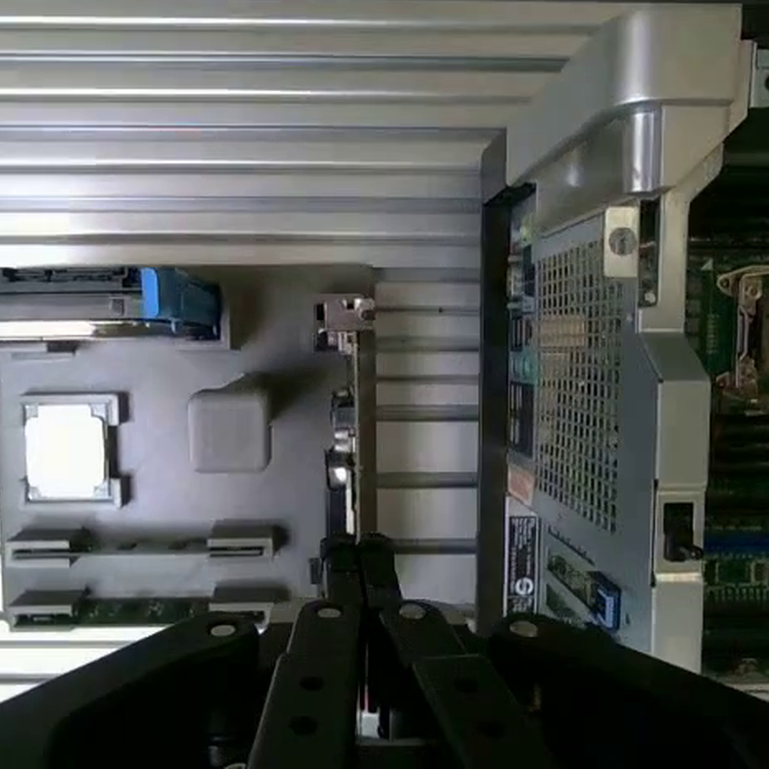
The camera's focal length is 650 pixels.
1. Can I get the width of the square silver processor (centimetres)?
4.8 cm
